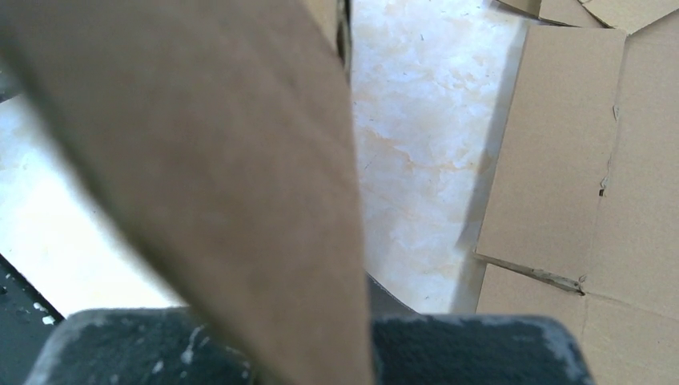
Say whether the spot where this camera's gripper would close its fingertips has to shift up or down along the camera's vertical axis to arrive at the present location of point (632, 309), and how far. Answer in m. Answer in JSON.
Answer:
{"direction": "down", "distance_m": 0.043}

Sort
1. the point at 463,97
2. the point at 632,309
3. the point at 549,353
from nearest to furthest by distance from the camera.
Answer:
the point at 549,353
the point at 632,309
the point at 463,97

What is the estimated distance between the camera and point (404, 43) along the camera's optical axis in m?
0.303

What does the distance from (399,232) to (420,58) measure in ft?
0.497

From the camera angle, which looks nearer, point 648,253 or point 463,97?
point 648,253

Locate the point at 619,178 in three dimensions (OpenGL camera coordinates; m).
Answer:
(0.174, 0.010, -0.213)

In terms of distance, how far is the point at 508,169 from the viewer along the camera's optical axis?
221 mm

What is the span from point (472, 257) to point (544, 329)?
0.221 metres

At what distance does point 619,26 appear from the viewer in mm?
236

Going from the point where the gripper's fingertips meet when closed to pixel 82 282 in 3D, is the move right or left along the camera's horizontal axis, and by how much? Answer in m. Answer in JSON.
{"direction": "left", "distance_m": 0.211}

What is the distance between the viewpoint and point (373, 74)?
299 millimetres

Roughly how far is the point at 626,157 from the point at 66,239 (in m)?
0.437

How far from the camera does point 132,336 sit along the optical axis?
0.032 metres

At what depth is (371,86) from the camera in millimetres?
296

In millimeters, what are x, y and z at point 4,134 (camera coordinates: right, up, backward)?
(-348, 63, -356)

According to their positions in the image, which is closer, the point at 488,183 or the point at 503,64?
the point at 488,183

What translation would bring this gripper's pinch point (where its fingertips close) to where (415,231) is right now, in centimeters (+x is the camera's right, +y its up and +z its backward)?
(5.9, -0.6, -10.3)

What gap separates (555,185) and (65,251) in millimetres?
386

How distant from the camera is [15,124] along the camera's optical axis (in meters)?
0.357

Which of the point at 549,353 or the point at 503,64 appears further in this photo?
the point at 503,64

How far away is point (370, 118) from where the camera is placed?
0.286m

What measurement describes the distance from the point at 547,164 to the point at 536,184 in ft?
0.049

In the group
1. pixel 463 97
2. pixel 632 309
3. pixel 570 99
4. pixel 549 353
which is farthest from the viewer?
pixel 463 97

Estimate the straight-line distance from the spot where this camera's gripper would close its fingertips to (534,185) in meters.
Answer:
0.143

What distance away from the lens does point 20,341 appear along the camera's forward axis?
27.6cm

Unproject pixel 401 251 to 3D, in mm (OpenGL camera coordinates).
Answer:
(44, -41, -249)

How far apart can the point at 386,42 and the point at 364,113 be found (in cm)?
7.3
